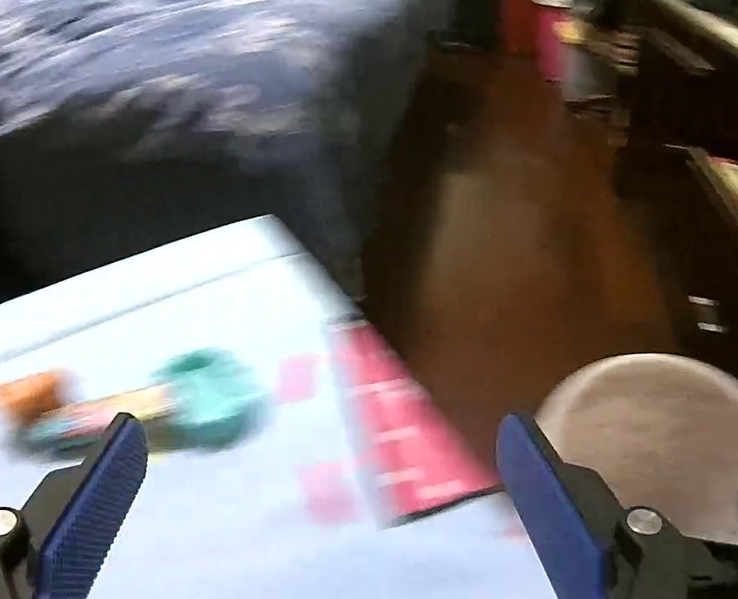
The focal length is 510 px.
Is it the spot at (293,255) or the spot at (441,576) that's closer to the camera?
The spot at (441,576).
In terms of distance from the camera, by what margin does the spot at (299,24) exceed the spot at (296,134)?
About 8 cm.
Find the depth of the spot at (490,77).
About 220 cm.
